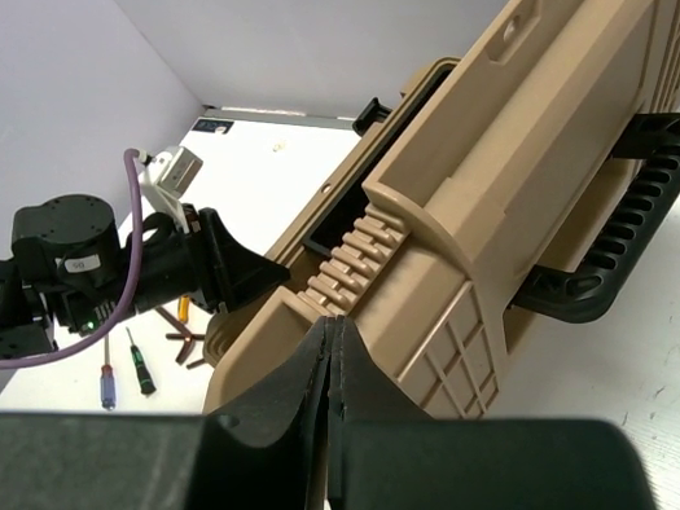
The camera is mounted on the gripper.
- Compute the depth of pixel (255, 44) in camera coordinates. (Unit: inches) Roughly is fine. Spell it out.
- Thirty-four inches.
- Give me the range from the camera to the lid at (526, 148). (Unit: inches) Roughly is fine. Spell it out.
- Ten inches.
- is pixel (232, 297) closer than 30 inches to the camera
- Yes.
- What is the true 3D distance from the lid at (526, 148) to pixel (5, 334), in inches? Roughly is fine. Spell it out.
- Fifteen inches.
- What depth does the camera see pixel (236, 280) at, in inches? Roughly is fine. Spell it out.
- Nineteen inches.
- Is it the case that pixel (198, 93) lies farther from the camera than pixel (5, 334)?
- Yes.
